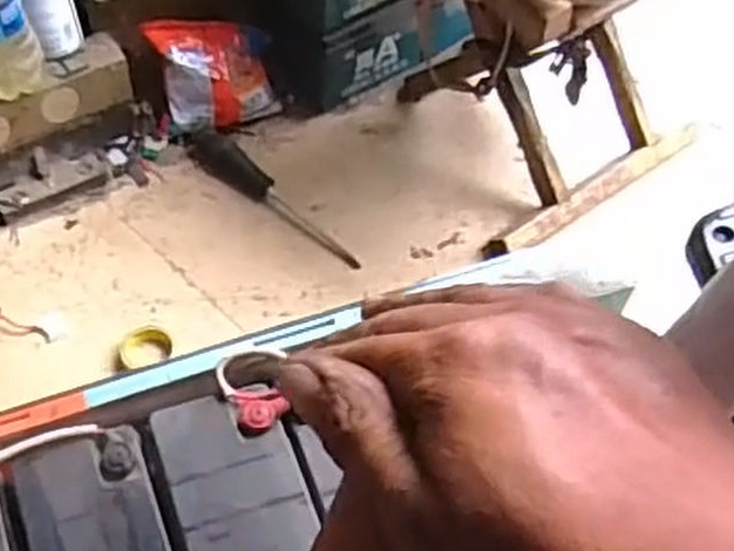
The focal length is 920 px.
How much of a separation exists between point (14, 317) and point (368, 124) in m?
0.470

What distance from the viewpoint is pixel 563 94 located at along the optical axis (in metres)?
1.081

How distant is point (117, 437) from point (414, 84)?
2.468 feet

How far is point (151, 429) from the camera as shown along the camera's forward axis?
0.495m

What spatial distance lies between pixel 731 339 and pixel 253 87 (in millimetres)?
771

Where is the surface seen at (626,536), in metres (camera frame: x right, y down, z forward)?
(0.058, 0.059, 0.215)

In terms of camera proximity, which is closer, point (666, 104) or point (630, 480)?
point (630, 480)

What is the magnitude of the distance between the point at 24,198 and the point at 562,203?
583 mm

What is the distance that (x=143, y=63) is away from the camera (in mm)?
1107

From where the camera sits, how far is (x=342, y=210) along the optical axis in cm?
103.0

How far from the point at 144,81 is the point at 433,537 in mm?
974

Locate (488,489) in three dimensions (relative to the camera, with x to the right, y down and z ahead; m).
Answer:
(0.028, 0.050, 0.218)

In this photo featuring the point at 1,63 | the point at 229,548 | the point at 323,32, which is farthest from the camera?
the point at 323,32

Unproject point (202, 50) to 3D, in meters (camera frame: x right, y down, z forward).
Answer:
(-0.186, -0.250, 1.047)

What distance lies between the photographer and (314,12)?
3.485 ft

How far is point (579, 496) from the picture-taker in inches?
8.53

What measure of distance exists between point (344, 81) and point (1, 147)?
40.5 centimetres

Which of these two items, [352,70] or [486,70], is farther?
[352,70]

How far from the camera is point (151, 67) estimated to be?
111.1 cm

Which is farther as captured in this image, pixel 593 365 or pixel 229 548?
pixel 229 548

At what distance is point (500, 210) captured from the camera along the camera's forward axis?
103.6 cm

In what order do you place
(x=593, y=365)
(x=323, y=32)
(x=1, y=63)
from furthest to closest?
(x=323, y=32), (x=1, y=63), (x=593, y=365)

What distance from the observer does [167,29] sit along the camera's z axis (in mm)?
1075
